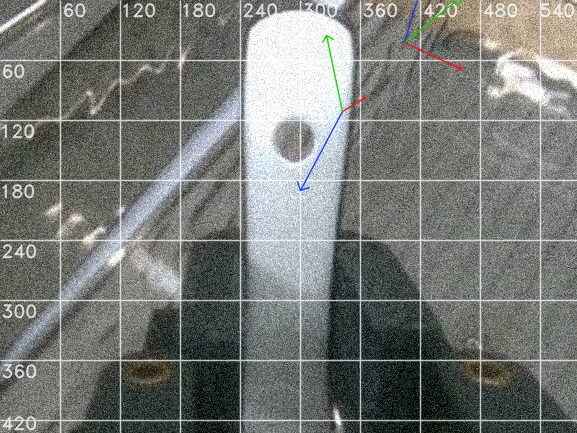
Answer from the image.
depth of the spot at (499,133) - 24 centimetres.
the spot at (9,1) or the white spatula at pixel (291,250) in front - The white spatula at pixel (291,250).
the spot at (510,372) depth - 7 centimetres.
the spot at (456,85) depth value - 25 centimetres.
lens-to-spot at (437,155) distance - 23 centimetres.
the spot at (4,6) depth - 30 centimetres.
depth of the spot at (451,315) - 20 centimetres.
